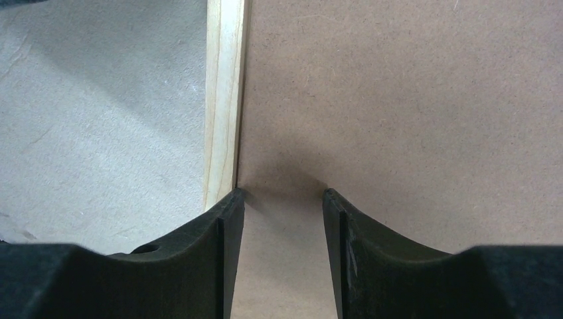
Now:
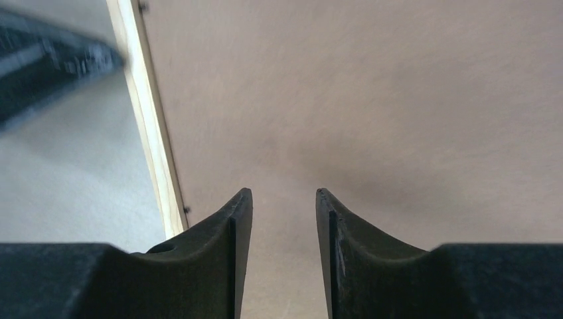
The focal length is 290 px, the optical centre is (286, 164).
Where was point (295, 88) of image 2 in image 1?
[451, 58]
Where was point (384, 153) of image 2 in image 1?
[527, 176]
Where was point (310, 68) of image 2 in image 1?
[485, 35]
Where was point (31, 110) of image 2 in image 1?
moved
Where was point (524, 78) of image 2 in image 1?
out of view
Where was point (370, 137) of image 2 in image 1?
[519, 152]
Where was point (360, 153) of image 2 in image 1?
[497, 170]
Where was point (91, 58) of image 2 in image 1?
moved
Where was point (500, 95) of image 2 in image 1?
out of view
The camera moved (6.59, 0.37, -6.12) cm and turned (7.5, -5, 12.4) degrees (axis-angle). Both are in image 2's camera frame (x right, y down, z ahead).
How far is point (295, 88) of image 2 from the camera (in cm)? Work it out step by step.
In image 1: (451, 58)
Lens distortion: small
Without the rotation = (451, 58) rotated by (-7.5, 5, -12.4) degrees = (454, 60)
Parallax in x = 454 − 295 = 159 px
Pixels from centre = 454 − 286 = 168 px
Depth = (focal length × move right − pixels from centre × move ahead) / parallax = (290 × 6.59 − 168 × (-6.12)) / 159 = (1911.1 − (-1028.16)) / 159 = 2939.26 / 159 = 18.5 cm
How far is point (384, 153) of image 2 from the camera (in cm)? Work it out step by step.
In image 1: (527, 176)
Lens distortion: small
Without the rotation = (527, 176) rotated by (-7.5, 5, -12.4) degrees = (575, 157)
Parallax in x = 575 − 384 = 191 px
Pixels from centre = 575 − 286 = 289 px
Depth = (focal length × move right − pixels from centre × move ahead) / parallax = (290 × 6.59 − 289 × (-6.12)) / 191 = (1911.1 − (-1768.68)) / 191 = 3679.78 / 191 = 19.3 cm
